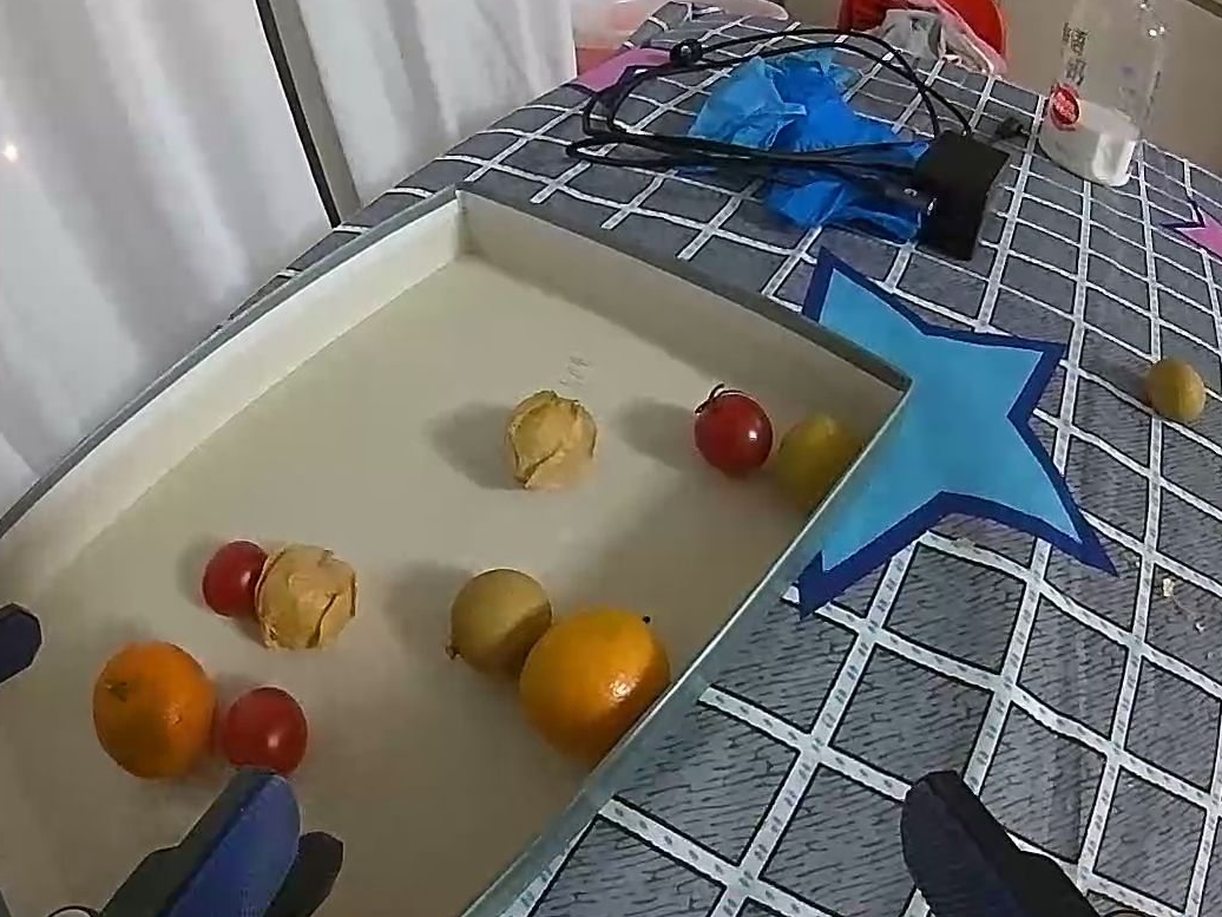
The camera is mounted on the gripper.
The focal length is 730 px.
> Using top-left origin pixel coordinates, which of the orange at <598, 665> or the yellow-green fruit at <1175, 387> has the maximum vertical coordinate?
The orange.
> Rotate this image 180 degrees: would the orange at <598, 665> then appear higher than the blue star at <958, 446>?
Yes.
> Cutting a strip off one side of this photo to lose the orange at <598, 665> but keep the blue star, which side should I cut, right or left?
Left.
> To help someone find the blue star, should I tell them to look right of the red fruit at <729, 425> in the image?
Yes.
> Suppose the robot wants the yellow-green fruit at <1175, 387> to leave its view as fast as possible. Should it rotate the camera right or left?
Left.
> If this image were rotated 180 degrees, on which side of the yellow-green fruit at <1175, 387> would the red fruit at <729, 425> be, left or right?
Right.
